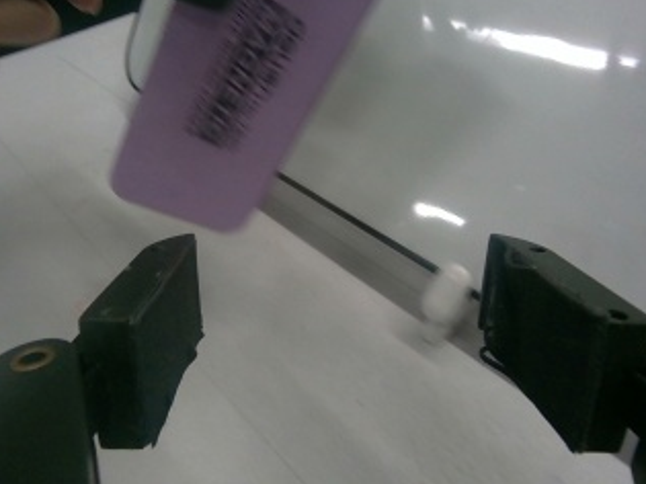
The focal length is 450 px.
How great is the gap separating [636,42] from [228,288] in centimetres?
18.2

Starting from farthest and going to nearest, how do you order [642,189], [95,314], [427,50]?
[427,50], [642,189], [95,314]

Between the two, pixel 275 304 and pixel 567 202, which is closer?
pixel 567 202

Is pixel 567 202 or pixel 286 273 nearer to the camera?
pixel 567 202

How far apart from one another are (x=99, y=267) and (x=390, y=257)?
0.15 meters

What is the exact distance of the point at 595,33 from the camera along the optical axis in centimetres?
15.2

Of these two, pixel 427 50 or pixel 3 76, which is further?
pixel 3 76

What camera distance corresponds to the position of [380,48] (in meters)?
0.20

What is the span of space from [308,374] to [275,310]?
1.40 inches

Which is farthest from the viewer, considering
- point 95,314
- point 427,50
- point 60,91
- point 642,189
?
point 60,91

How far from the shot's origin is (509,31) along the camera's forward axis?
167mm

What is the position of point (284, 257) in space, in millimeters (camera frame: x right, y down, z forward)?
(-20, 8, 225)

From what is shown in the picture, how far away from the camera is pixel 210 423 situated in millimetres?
169

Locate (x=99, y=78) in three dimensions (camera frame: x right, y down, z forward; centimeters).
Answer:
(-19.9, -14.5, 38.4)

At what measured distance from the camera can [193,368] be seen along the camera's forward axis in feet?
0.61

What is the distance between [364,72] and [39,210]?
0.21m

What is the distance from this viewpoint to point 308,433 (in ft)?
0.54

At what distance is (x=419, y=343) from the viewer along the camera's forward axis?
0.616 ft

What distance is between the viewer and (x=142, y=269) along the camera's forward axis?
8.1cm

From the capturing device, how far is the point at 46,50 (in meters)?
0.43

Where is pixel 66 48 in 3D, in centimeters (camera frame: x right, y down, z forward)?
(-26.0, -19.6, 43.4)

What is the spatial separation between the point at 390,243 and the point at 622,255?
0.08m

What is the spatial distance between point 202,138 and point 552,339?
104 mm
